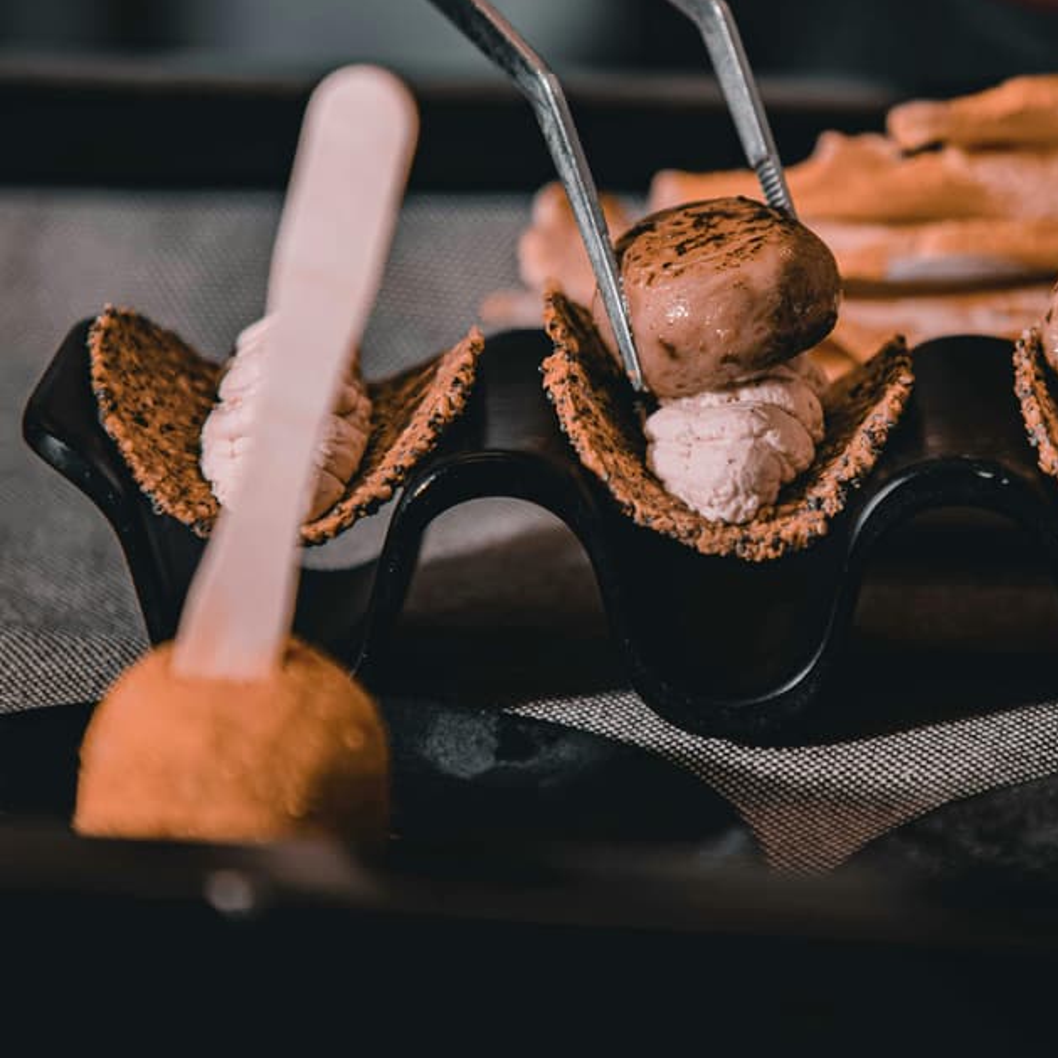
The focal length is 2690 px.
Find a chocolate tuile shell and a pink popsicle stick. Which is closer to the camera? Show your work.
Chocolate tuile shell: pixel (189, 391), depth ≈ 34.2 cm
Pink popsicle stick: pixel (300, 365), depth ≈ 25.8 cm
Compare the depths: 25.8 < 34.2
Closer to the camera: pink popsicle stick
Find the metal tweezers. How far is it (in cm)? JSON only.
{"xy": [485, 24], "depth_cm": 32.4}
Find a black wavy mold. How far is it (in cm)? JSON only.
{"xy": [749, 609], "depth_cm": 33.1}
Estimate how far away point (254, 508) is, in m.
0.263
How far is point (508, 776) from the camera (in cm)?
30.3
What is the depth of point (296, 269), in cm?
25.5
